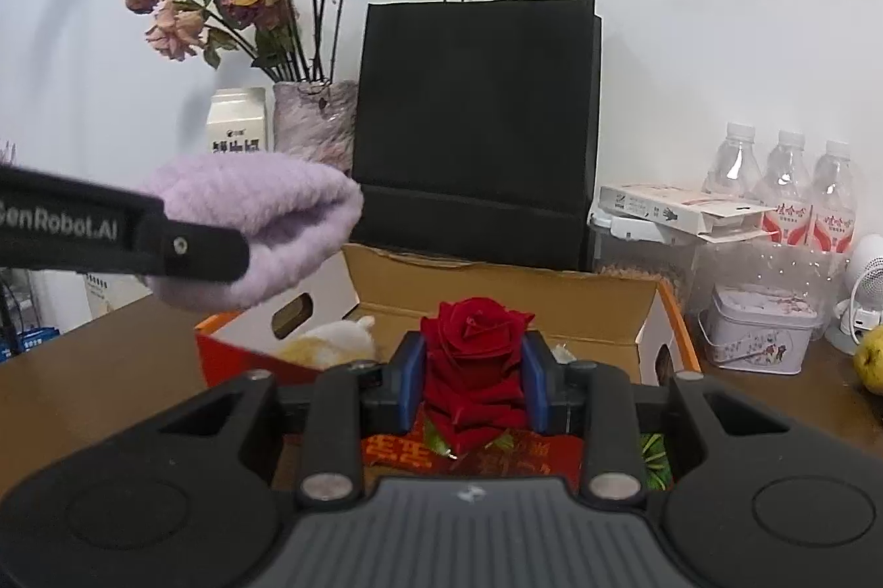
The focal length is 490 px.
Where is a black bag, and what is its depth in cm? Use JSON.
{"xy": [477, 120], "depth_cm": 46.1}
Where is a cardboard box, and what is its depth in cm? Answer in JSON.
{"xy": [710, 218], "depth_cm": 37.1}
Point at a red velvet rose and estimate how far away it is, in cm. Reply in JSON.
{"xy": [473, 392], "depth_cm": 12.9}
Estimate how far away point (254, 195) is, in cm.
16.7
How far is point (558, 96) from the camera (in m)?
0.42
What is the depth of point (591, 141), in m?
0.43
